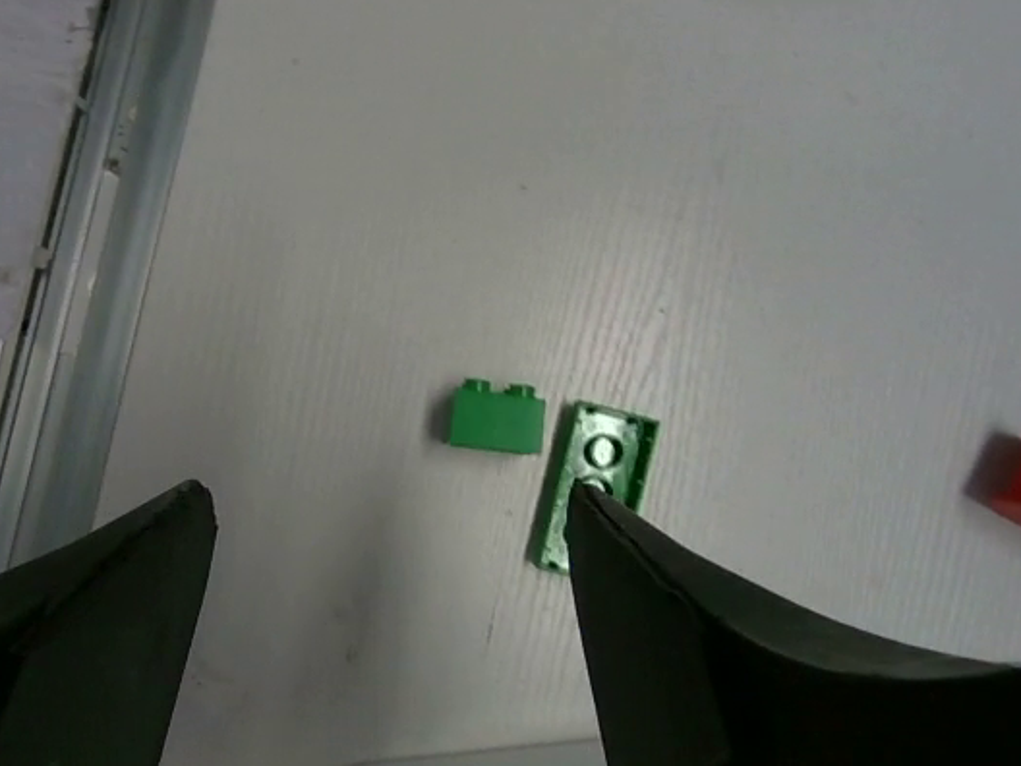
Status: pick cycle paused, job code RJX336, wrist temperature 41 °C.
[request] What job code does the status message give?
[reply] The job code is RJX336.
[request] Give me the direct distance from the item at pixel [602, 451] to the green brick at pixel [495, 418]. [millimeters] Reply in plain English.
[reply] About 53 millimeters apart.
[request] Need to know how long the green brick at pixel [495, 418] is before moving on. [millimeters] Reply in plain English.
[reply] 33 millimeters, roughly.
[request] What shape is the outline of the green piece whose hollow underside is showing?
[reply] A long rectangle
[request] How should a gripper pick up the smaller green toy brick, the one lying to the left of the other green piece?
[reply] Close the jaws squarely on two opposite flat sides and lift it with light, even pressure.
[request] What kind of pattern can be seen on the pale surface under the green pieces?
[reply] It has faint, fine lines running roughly parallel, like a light wood grain.
